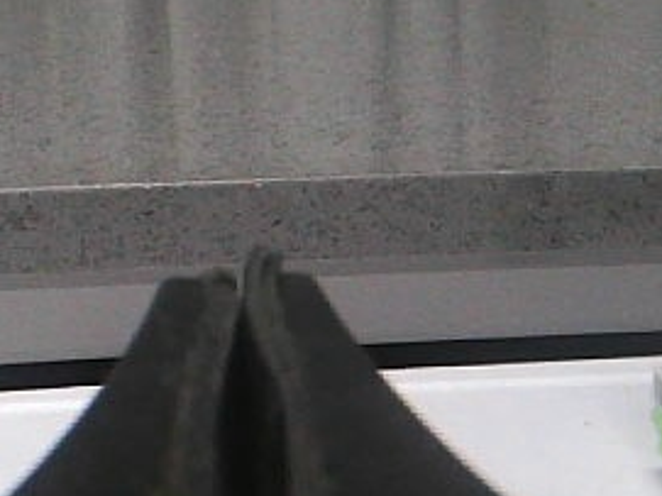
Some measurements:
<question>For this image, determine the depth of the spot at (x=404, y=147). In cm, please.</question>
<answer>56.7 centimeters</answer>
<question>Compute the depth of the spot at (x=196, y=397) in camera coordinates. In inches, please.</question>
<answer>3.8 inches</answer>
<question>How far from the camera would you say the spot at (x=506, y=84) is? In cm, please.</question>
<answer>67.3 centimeters</answer>
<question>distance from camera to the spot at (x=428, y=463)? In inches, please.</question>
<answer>3.4 inches</answer>
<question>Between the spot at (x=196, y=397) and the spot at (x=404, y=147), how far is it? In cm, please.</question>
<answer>47.5 centimeters</answer>
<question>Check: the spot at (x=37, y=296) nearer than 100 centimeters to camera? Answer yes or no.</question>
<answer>yes</answer>
